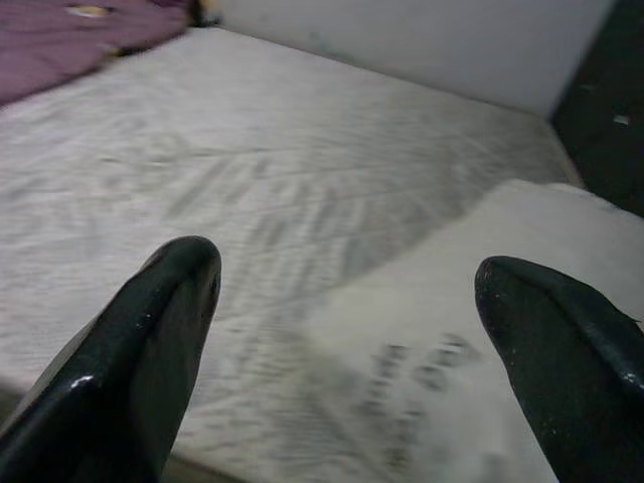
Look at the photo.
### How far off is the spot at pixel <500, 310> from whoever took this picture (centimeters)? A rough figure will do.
I'd estimate 9 cm.

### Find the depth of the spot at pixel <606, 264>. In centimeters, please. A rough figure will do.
The depth is 48 cm.

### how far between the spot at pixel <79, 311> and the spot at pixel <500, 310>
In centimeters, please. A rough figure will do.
About 51 cm, straight-line.

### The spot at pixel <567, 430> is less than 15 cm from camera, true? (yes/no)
yes

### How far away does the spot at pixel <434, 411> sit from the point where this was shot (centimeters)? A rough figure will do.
It's roughly 34 cm from the lens.

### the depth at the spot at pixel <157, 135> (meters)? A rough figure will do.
Close to 0.81 m.

